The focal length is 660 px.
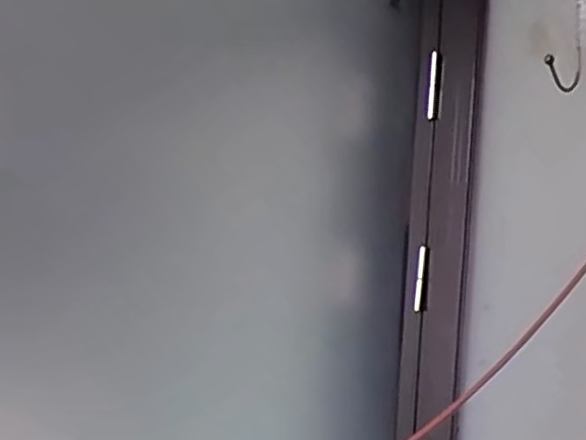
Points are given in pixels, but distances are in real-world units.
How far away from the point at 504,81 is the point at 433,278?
222mm

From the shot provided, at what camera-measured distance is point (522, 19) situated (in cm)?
66.1

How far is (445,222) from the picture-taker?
0.728 m

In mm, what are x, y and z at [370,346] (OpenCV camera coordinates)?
(101, 161, 820)

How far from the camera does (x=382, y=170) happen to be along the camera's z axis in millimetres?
790

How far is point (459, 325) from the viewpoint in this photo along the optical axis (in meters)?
0.691

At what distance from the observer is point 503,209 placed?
65.0 centimetres

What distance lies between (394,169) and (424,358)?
0.750ft

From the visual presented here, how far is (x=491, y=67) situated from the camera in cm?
68.9

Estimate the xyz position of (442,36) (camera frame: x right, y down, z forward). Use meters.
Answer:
(0.178, -0.211, 0.774)

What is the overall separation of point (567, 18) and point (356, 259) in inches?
14.30

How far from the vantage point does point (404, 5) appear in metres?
0.839

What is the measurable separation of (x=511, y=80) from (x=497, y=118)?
41 mm

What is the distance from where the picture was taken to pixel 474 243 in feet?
2.255

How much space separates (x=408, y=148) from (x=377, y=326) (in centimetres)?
22.3

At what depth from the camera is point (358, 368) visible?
0.821 meters

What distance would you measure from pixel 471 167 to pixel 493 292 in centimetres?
14.3

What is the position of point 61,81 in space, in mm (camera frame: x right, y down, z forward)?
(-193, -117, 646)
